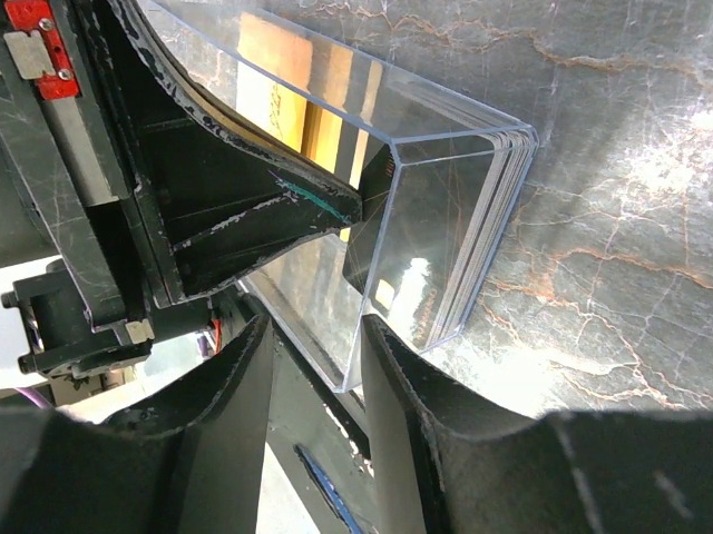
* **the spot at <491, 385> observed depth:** 0.198 m
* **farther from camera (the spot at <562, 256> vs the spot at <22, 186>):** the spot at <562, 256>
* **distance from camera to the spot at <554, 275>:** 0.165 m
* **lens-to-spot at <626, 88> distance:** 0.135 m
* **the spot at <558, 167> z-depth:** 0.155 m
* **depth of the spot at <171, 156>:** 0.139 m
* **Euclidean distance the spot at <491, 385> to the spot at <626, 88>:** 0.116 m
